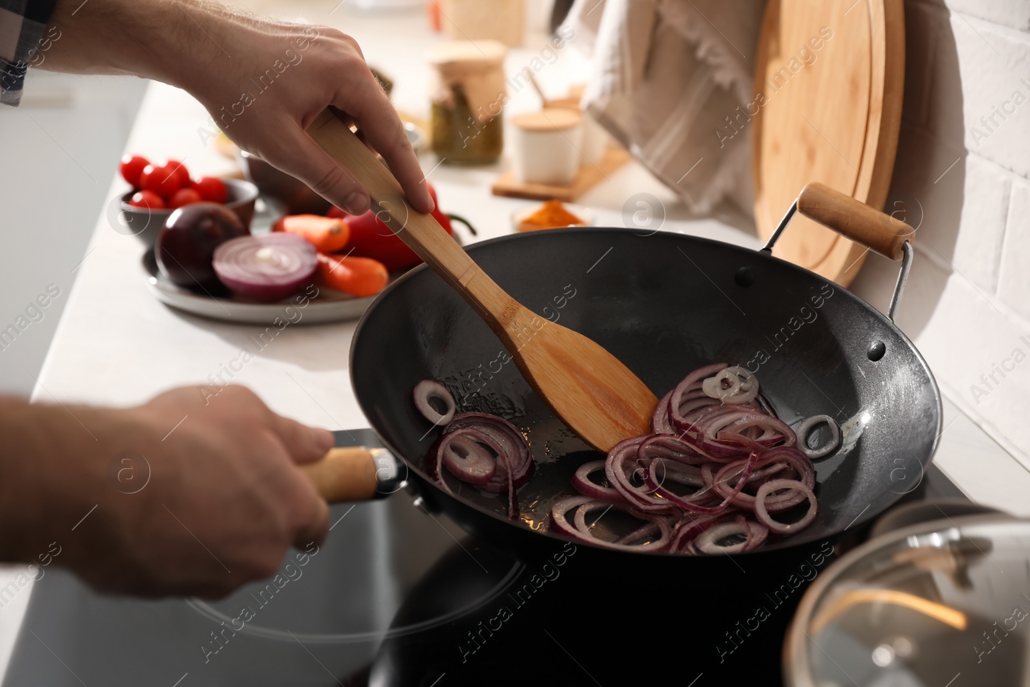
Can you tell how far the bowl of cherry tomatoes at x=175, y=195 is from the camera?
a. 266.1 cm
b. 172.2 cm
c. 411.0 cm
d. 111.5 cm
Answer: d
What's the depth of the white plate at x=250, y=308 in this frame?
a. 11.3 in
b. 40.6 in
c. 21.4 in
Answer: b
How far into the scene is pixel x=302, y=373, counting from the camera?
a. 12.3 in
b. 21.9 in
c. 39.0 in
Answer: c
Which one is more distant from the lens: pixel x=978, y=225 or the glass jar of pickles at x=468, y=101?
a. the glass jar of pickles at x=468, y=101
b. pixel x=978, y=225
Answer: a
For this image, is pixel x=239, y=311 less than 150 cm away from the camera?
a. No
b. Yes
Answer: b
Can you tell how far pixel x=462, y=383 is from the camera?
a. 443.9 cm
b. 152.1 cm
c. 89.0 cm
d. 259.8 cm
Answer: c
